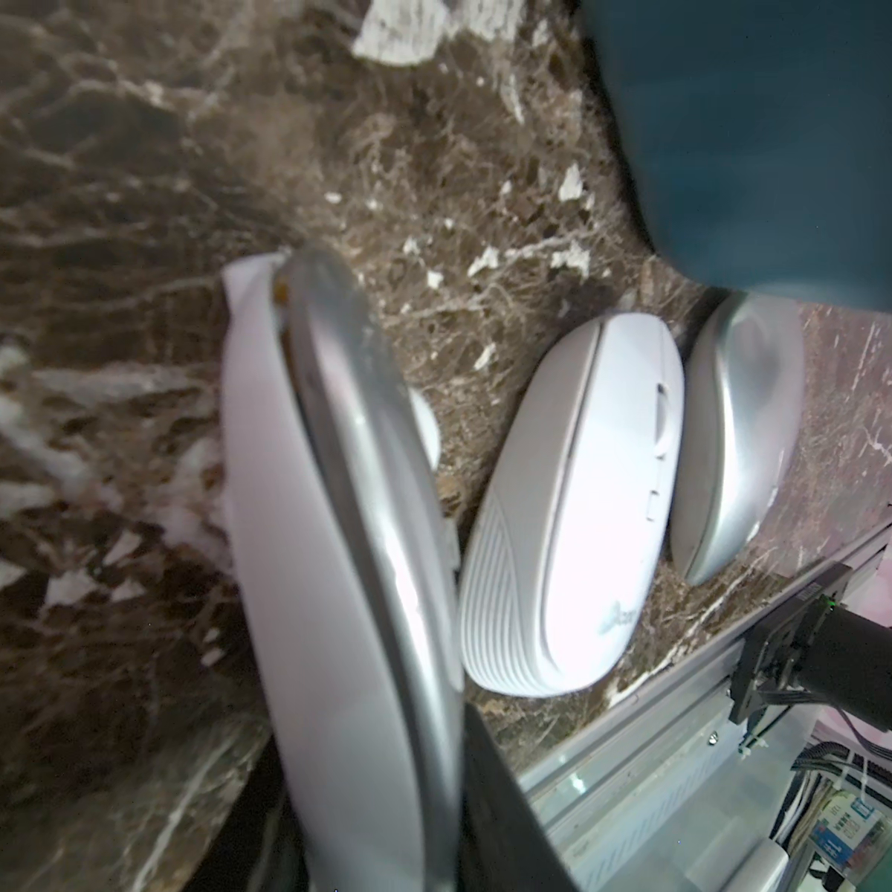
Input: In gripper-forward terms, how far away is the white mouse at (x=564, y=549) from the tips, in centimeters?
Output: 2.6 centimeters
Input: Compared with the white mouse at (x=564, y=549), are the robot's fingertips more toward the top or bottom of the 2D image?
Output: bottom
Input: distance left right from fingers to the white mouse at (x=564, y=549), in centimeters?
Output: right 4.0 centimeters
